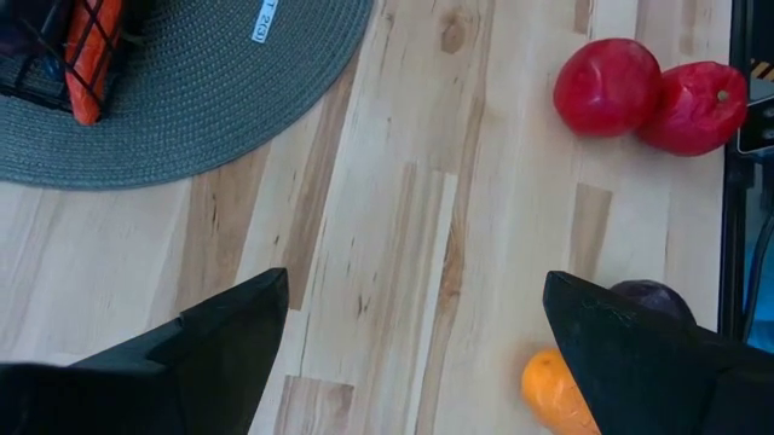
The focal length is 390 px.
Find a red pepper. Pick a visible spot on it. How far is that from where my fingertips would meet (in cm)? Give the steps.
Where the fingertips would meet: pixel (426, 289), depth ≈ 11.0 cm
Red pepper: pixel (697, 119), depth ≈ 26.2 cm
Forward = object depth - fingertip depth = 26.2 - 11.0 = 15.2 cm
Right of the fingertips ≈ 19.8 cm
Down from the fingertips ≈ -8.8 cm
Distance = sqrt(forward^2 + right^2 + down^2) = sqrt(15.2^2 + 19.8^2 + (-8.8)^2) = 26.5 cm
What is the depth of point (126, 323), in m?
0.232
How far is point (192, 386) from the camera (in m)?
0.062
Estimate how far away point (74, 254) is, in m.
0.232
